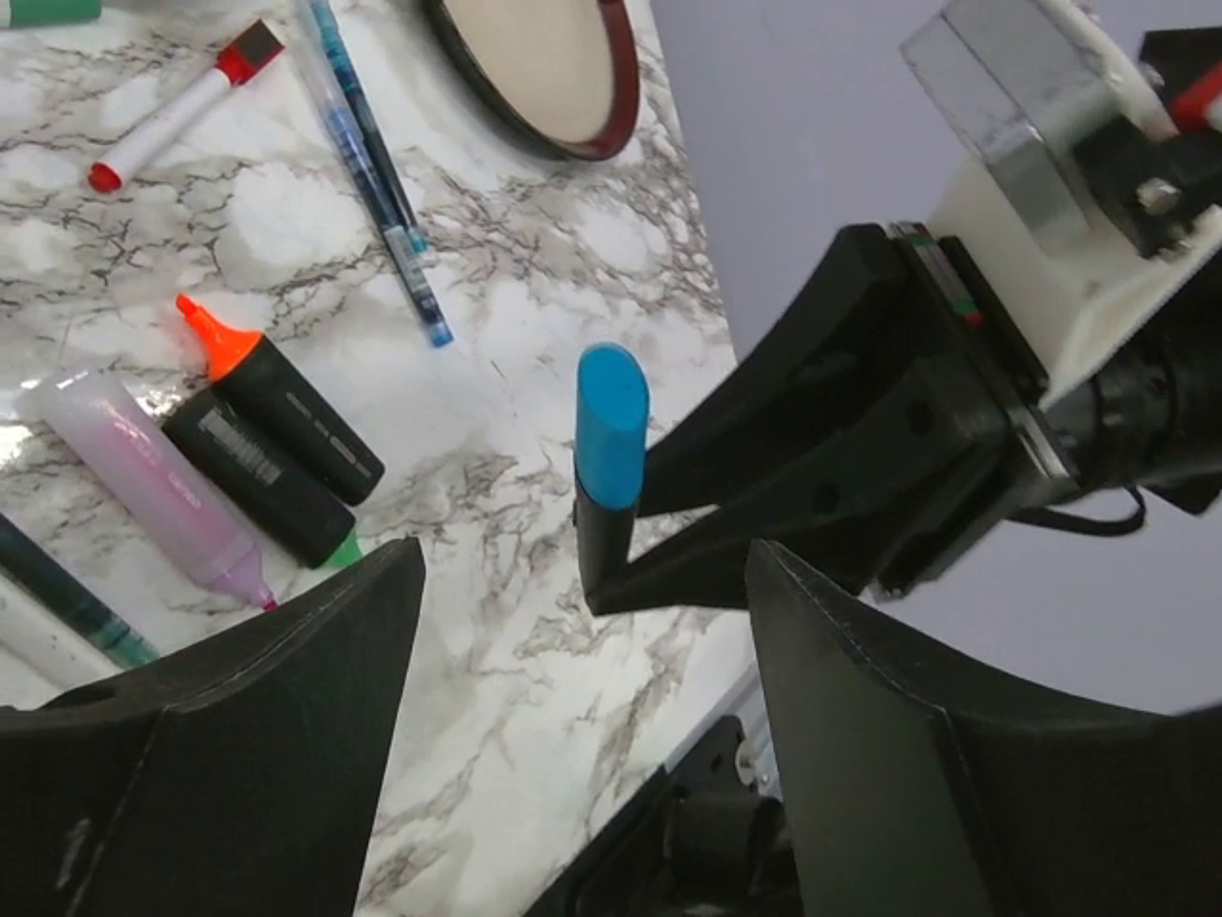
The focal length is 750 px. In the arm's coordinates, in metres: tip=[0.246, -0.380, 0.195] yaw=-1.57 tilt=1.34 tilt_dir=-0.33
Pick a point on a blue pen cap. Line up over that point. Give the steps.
Blue pen cap: at (613, 390)
Going straight down, the gripper lands at: (171, 617)
Error right in the image ≈ 0.006 m
Error up in the image ≈ 0.038 m
Image right, in the arm's axes = (cos(yaw), sin(yaw)) = (cos(-1.57), sin(-1.57)) = (0.001, -1.000)
Image up, in the arm's axes = (-sin(yaw), cos(yaw)) = (1.000, 0.001)
Move = error right * image right + error up * image up = 0.006 * (0.001, -1.000) + 0.038 * (1.000, 0.001) = (0.038, -0.006) m
New position = tip + move = (0.246, -0.380) + (0.038, -0.006) = (0.284, -0.386) m
Length of the move = sqrt(0.038^2 + (-0.006)^2) = 0.038 m
Lined up to begin with (within 0.02 m)? 0.038 >= 0.02, so no
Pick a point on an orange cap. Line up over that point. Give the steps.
Orange cap: at (226, 344)
Going straight down, the gripper lands at: (171, 617)
Error right in the image ≈ -0.004 m
Error up in the image ≈ 0.094 m
Image right, in the arm's axes = (cos(yaw), sin(yaw)) = (cos(-1.57), sin(-1.57)) = (0.001, -1.000)
Image up, in the arm's axes = (-sin(yaw), cos(yaw)) = (1.000, 0.001)
Move = error right * image right + error up * image up = -0.004 * (0.001, -1.000) + 0.094 * (1.000, 0.001) = (0.094, 0.004) m
New position = tip + move = (0.246, -0.380) + (0.094, 0.004) = (0.340, -0.376) m
Length of the move = sqrt(0.094^2 + 0.004^2) = 0.094 m
Lined up to begin with (within 0.02 m)? 0.094 >= 0.02, so no
